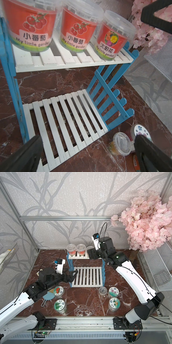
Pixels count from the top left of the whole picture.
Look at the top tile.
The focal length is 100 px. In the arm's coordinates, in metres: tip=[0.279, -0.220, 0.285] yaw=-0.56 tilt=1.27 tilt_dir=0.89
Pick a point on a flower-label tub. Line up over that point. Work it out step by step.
Flower-label tub: at (113, 35)
Going straight down, the gripper lands at: (52, 170)
Gap right in the image ≈ 0.029 m
Gap up in the image ≈ 0.155 m
Image right, in the arm's axes = (cos(yaw), sin(yaw)) = (cos(-0.56), sin(-0.56)) = (0.847, -0.531)
Image up, in the arm's axes = (-sin(yaw), cos(yaw)) = (0.531, 0.847)
Move = gap right × image right + gap up × image up = 0.029 × (0.847, -0.531) + 0.155 × (0.531, 0.847) = (0.107, 0.116) m
Target = tip + move = (0.279, -0.220) + (0.107, 0.116) = (0.386, -0.104) m
Distance to move = √(0.107² + 0.116²) = 0.158 m
Lined up before the move (within 0.02 m)? 0.158 ≥ 0.02, so no
